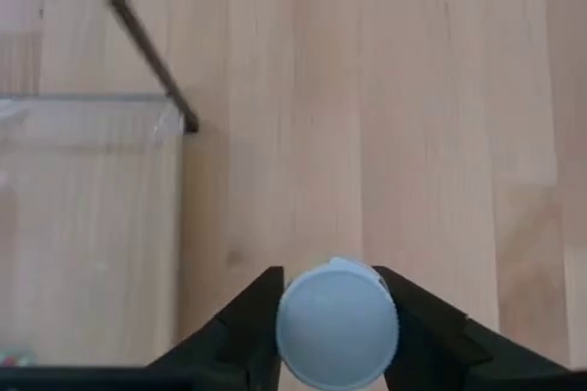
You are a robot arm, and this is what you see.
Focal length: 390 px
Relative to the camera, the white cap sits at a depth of 8 cm.
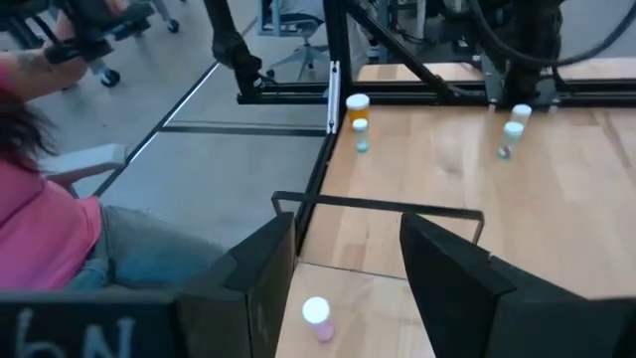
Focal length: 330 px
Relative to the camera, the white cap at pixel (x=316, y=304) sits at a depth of 32 cm.
